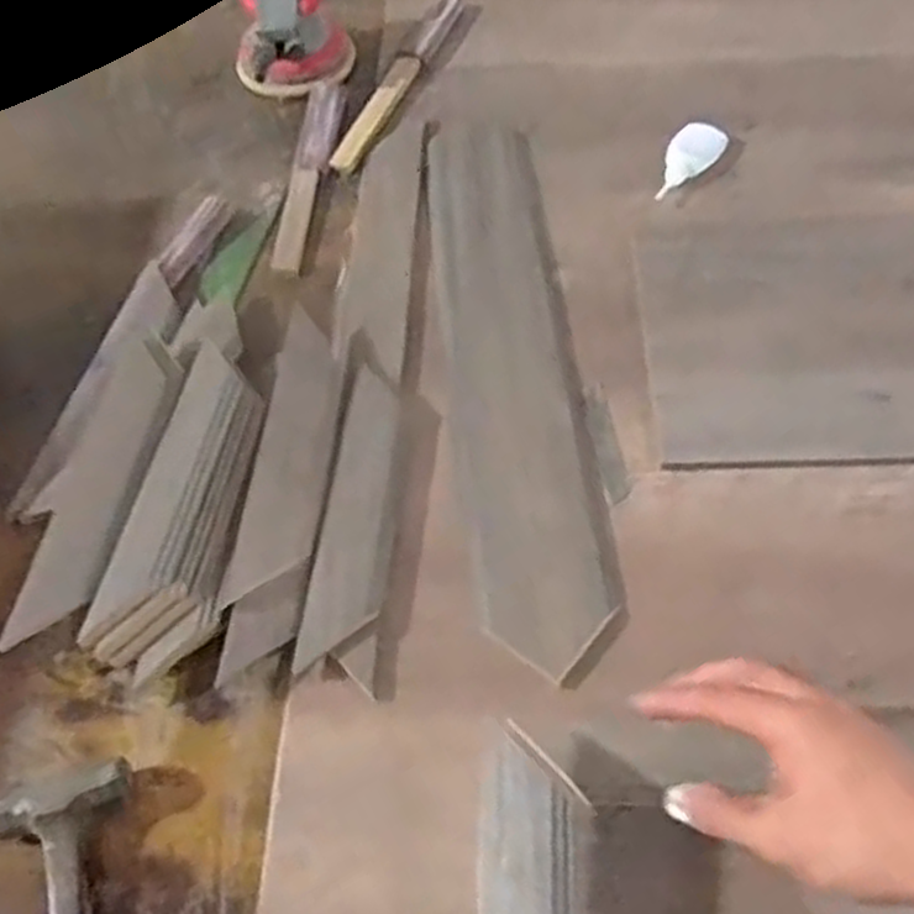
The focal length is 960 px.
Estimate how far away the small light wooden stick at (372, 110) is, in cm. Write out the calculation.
Edge pixels: (415, 56), (337, 172)
Actual span ≈ 12.5 cm
Span in the image = √((415 - 337)² + (172 - 56)²) = 140 px
Depth = focal length × actual span / span in the image = 960 × 12.5 / 140 = 85.7 cm
